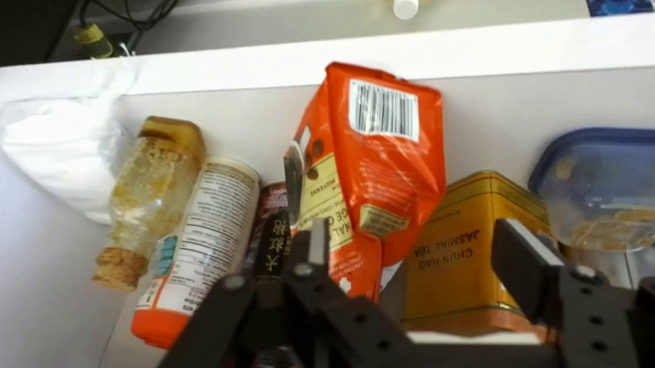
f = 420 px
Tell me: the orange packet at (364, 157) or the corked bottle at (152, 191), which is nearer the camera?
orange packet

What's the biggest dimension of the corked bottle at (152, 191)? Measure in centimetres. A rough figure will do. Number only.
12

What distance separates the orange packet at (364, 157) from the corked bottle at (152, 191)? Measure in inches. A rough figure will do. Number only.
6

